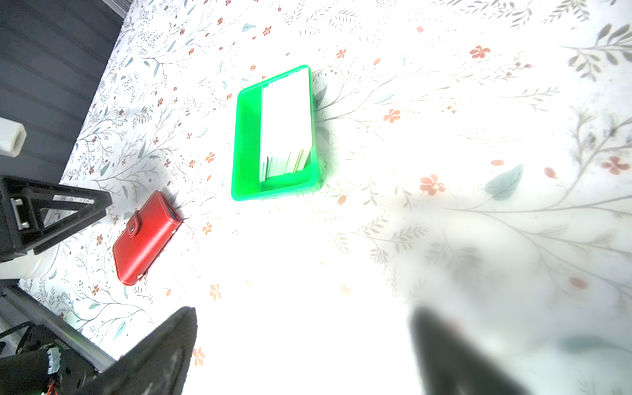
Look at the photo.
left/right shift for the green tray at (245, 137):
left by 65 mm
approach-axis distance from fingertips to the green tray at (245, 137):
193 mm
